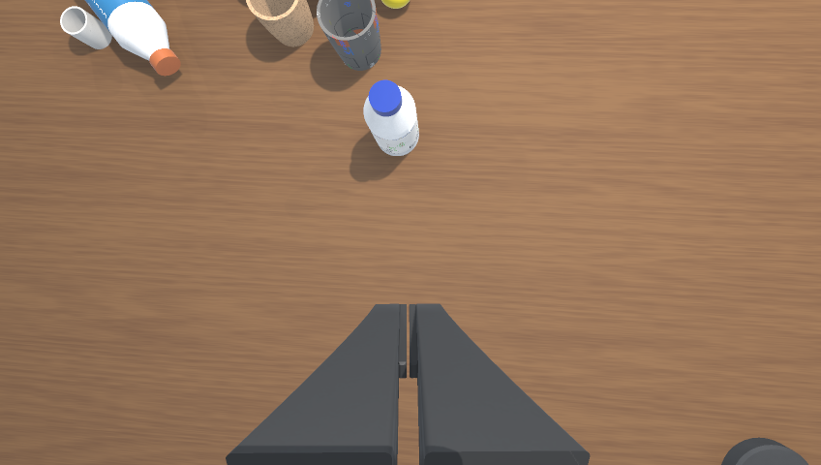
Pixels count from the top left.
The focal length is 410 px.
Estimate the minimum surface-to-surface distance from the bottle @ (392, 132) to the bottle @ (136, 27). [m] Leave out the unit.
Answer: 0.25
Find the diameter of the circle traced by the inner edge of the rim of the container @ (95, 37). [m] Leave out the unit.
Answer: 0.03
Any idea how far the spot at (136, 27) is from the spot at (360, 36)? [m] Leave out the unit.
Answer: 0.27
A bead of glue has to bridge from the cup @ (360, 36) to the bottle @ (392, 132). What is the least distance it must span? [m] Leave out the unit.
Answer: 0.06
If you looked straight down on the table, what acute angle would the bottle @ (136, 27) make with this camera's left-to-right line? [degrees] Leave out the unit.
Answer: 51
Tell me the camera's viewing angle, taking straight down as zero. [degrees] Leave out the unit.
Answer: 4
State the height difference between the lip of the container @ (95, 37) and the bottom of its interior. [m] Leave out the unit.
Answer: 0.03
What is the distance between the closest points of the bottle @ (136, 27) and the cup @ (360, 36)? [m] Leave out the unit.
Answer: 0.19
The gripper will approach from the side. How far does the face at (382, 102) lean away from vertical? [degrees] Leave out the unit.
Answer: 90
